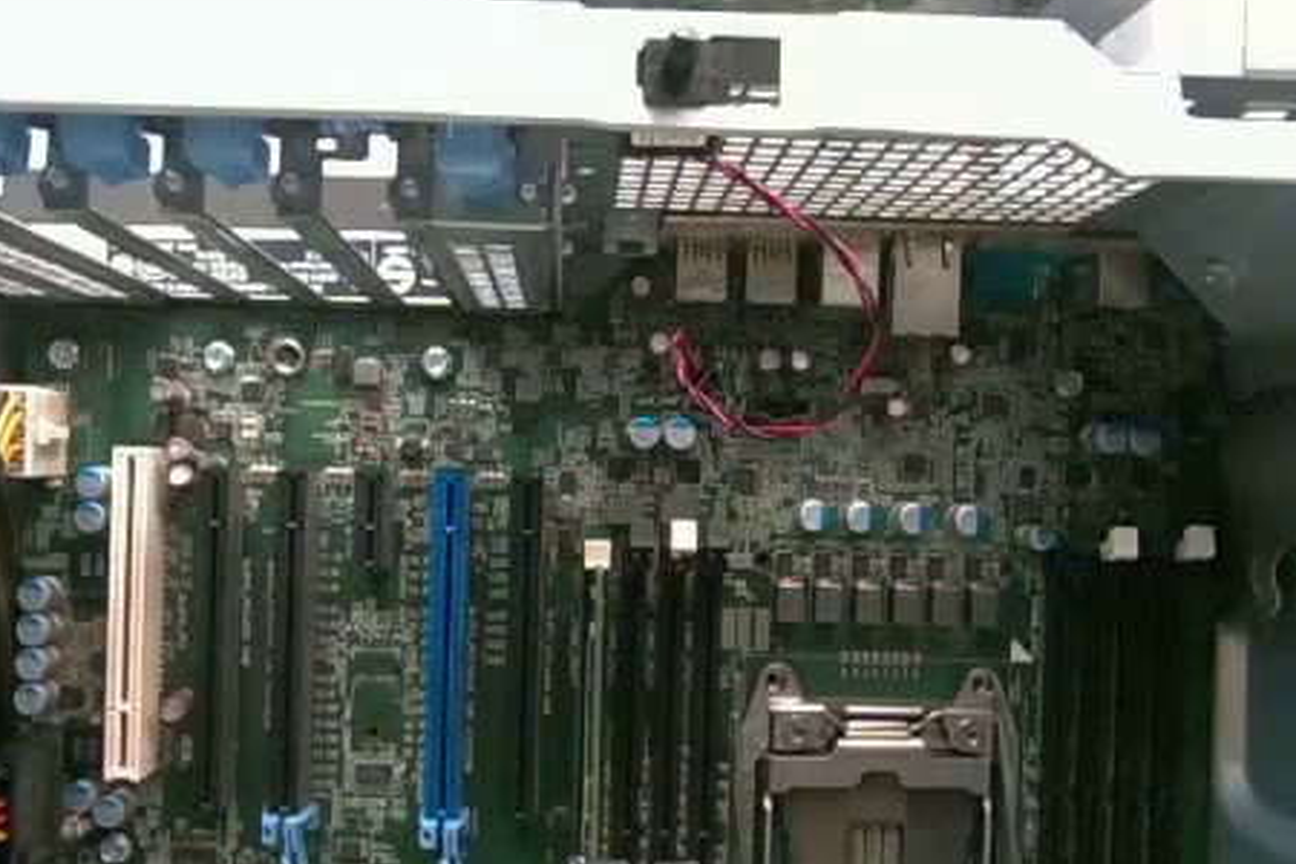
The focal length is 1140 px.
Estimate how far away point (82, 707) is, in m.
0.30
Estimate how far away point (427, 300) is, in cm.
29.3
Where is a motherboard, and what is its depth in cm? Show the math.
Location: (442, 640)
Endpoints: (21, 711), (1046, 622)
Size in the image = √((1046 - 21)² + (711 - 622)²) = 1029 px
Actual size ≈ 27.2 cm
Depth = focal length × actual size / size in the image = 1140 × 27.2 / 1029 = 30.1 cm
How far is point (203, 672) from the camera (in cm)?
29.3
